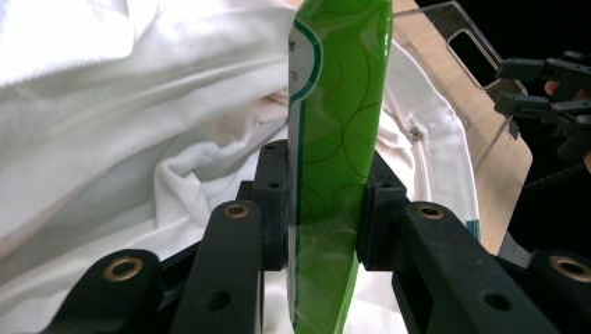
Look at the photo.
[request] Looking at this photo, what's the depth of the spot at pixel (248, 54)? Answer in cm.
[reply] Roughly 18.0 cm.
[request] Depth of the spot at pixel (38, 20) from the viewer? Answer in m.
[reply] That's 0.092 m.
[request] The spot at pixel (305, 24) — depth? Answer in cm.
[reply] I'd say 7.0 cm.
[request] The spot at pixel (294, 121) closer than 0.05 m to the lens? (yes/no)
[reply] No.
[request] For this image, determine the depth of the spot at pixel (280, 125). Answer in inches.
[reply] It's roughly 9.2 in from the lens.
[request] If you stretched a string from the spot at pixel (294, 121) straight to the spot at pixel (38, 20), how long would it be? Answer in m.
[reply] Looks like 0.086 m.
